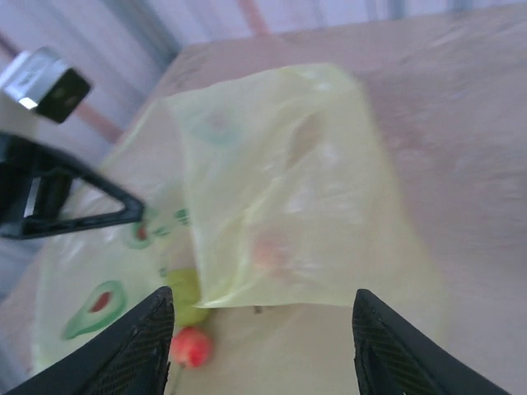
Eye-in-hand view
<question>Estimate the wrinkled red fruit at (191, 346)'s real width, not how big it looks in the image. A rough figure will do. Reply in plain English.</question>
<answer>I'd put it at 0.04 m.</answer>
